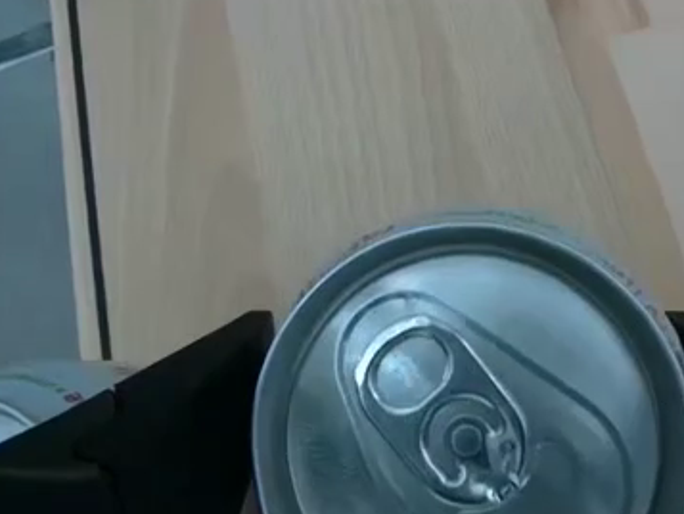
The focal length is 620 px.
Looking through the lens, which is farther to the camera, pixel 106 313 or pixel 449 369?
pixel 106 313

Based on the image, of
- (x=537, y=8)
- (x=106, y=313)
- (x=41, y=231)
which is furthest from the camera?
(x=41, y=231)

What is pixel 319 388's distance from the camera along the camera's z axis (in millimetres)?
91

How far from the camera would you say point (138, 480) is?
0.222ft

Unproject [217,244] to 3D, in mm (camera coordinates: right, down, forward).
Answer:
(-49, -5, 257)

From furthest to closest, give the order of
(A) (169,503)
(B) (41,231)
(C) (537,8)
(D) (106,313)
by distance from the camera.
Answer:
(B) (41,231) → (D) (106,313) → (C) (537,8) → (A) (169,503)

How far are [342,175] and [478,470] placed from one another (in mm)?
173

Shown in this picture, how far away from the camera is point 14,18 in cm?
148.4

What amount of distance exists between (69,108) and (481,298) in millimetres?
271

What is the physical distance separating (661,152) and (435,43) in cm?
10.6

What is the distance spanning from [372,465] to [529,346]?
2.7cm

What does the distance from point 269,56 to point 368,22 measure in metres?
0.05

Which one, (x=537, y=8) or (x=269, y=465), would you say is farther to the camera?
(x=537, y=8)

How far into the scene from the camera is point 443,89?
0.784 ft

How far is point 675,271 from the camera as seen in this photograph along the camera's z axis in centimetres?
23.5

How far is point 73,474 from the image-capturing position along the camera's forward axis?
0.194 feet

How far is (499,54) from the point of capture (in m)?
0.23

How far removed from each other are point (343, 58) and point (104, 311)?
0.473 ft

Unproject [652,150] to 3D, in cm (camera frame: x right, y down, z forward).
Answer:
(13.1, -4.5, 24.8)

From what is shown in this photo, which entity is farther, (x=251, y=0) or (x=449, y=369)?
(x=251, y=0)

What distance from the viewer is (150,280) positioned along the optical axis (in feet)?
0.86

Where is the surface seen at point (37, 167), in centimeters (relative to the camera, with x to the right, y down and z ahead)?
(-62.6, -18.7, 135.0)

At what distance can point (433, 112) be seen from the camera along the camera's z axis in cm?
23.8
